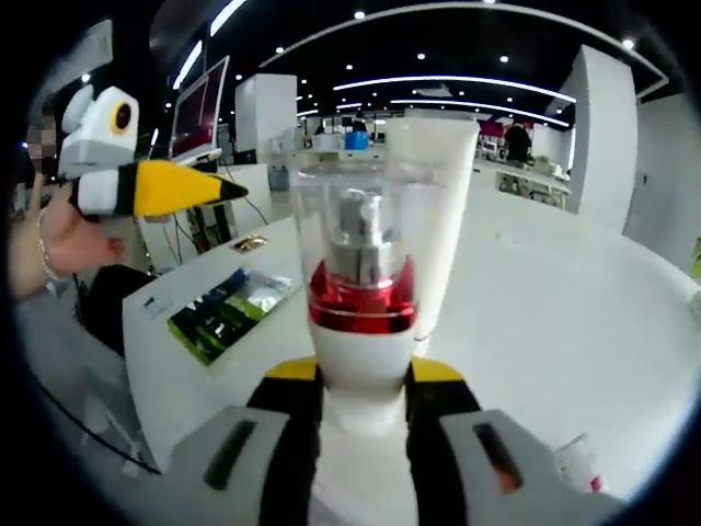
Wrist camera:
Prompt: How far is point (525,377) from where the picture was taken?
Response: Close to 15 centimeters.

Prompt: How much distance lies between point (345,290) and point (206,336), point to point?
Response: roughly 22 centimeters

Prompt: I need to know if point (377,130) is closer than 1000 centimeters to the camera. Yes or no?
Response: Yes

